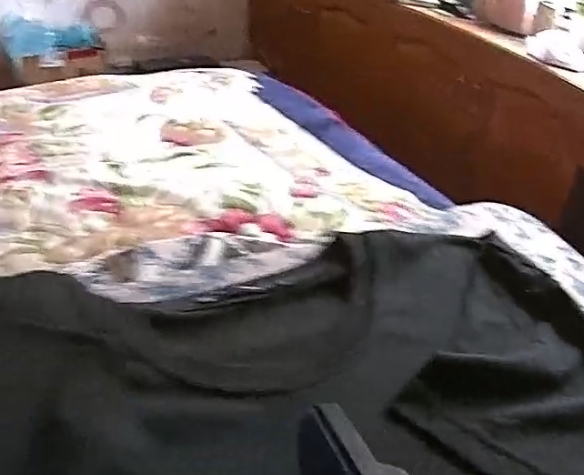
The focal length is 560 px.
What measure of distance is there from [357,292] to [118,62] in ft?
6.131

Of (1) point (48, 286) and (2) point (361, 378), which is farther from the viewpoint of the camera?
(2) point (361, 378)

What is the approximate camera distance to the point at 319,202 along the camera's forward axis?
101.3cm

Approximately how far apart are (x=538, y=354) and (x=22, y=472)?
31.4 cm

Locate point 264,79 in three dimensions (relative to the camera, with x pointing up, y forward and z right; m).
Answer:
(0.443, 1.552, -0.063)

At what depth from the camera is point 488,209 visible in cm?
50.6

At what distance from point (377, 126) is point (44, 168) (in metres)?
1.225

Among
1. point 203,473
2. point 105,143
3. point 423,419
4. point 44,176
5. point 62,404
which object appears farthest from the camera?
point 105,143

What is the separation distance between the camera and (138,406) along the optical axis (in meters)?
0.239

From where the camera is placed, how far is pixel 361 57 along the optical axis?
1859mm

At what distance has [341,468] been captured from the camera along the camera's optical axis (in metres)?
0.092

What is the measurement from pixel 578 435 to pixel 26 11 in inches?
77.77

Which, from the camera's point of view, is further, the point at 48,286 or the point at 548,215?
the point at 548,215

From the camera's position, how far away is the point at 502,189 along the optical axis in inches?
61.74

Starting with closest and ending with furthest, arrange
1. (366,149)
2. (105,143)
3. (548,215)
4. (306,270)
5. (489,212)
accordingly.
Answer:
(306,270) < (489,212) < (105,143) < (366,149) < (548,215)

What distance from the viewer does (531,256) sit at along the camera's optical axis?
45.3 cm

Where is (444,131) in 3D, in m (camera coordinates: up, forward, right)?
(0.322, 1.685, 0.486)

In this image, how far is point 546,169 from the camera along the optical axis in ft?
4.730

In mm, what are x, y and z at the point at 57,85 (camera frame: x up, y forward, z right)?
(376, 1238, -546)

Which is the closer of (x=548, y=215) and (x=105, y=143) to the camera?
(x=105, y=143)

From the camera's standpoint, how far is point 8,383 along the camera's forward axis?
0.625ft

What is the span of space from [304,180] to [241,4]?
141.3 cm

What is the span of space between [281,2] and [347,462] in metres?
2.197
